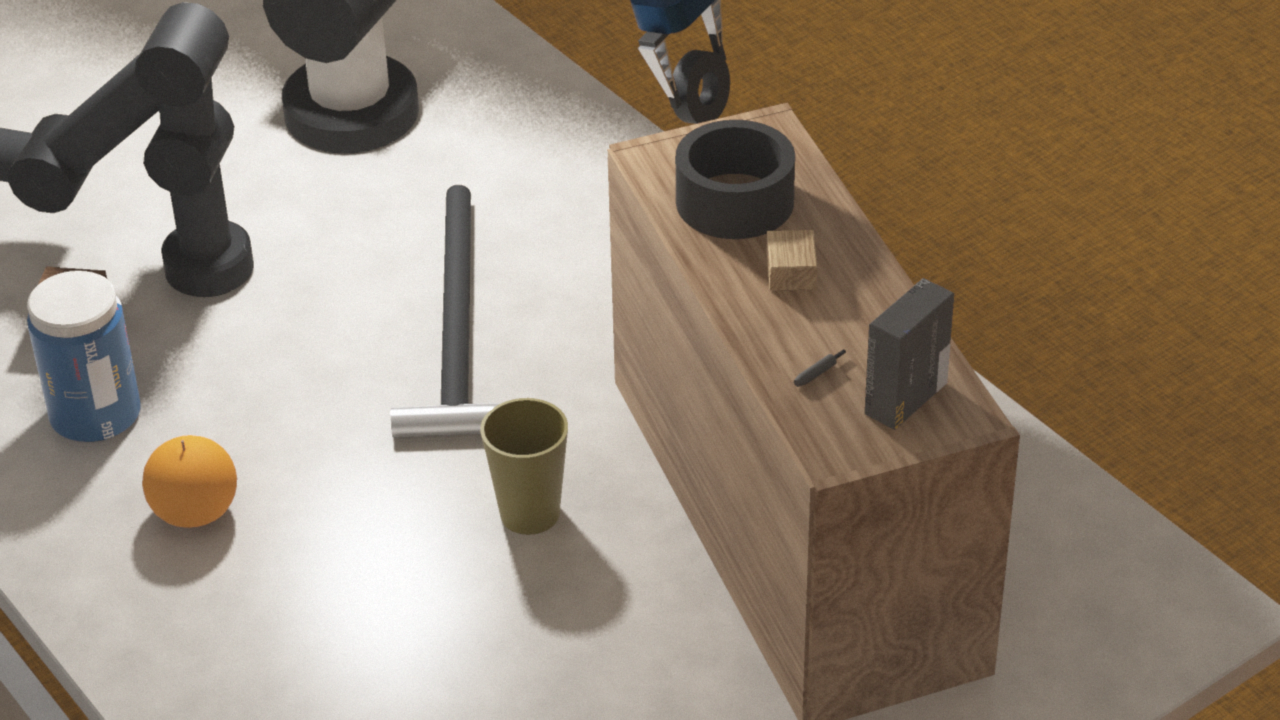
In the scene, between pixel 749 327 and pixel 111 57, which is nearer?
pixel 749 327

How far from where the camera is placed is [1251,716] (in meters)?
2.97

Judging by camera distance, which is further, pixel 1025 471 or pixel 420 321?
pixel 420 321

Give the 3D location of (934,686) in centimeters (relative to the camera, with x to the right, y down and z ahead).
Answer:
(23.5, 26.0, 210.8)

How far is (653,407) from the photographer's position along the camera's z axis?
2.29m

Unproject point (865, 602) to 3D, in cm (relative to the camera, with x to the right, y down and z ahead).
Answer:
(17.1, 18.4, 201.0)

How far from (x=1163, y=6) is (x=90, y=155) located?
209.4 centimetres

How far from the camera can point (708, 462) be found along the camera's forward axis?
7.086 ft

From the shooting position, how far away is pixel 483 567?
2.23m

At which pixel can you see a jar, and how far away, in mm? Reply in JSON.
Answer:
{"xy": [83, 356], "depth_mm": 2278}

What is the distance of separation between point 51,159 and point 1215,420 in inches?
62.22

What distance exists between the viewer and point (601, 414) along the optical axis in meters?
2.37

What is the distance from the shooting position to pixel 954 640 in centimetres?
207.9

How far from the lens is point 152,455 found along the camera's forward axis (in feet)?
7.36

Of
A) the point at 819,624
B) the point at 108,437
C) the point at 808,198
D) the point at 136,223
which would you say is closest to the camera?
the point at 819,624

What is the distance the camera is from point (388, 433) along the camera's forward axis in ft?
7.72

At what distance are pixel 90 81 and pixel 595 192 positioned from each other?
56.7 cm

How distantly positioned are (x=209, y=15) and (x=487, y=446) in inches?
19.18

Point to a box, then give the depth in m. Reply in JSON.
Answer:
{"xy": [908, 353], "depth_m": 1.918}
